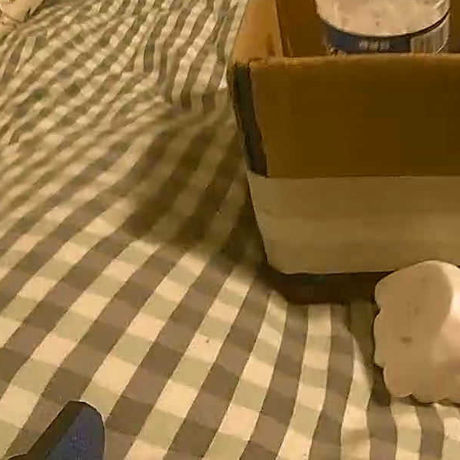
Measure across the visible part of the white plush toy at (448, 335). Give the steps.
True size ≈ 5.0 cm
Edges: (447, 401), (450, 264)
Apparent size = √((450 - 447)² + (401 - 264)²) = 137 px
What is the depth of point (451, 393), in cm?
16.2
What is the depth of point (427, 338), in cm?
15.8
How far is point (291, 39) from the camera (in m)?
0.287
